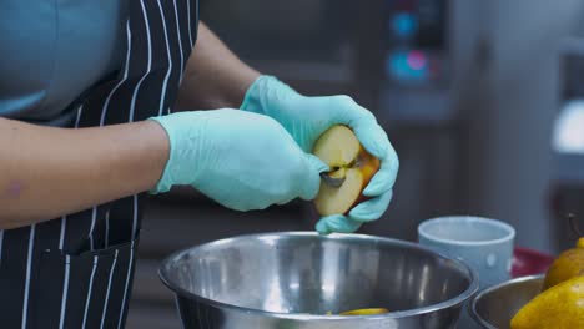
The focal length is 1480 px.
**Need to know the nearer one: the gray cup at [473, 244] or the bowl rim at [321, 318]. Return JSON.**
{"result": "bowl rim"}

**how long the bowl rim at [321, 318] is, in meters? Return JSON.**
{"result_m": 0.26}

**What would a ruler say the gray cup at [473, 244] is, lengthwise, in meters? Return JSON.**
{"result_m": 0.09}

